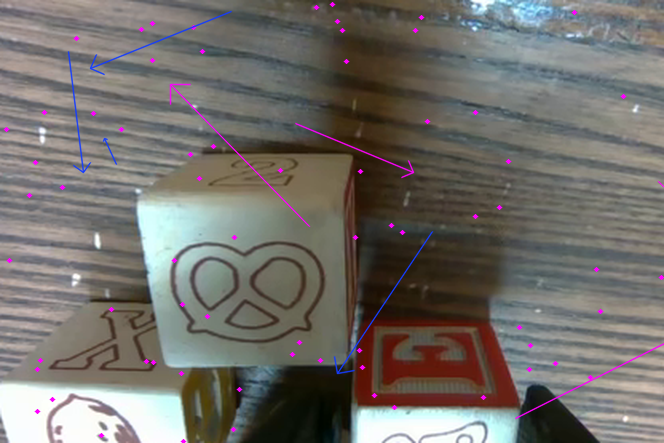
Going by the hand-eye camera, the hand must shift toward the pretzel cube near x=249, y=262 up.
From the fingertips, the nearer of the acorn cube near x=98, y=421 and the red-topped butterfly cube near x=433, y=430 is the red-topped butterfly cube.
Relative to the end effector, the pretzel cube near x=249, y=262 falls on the left.
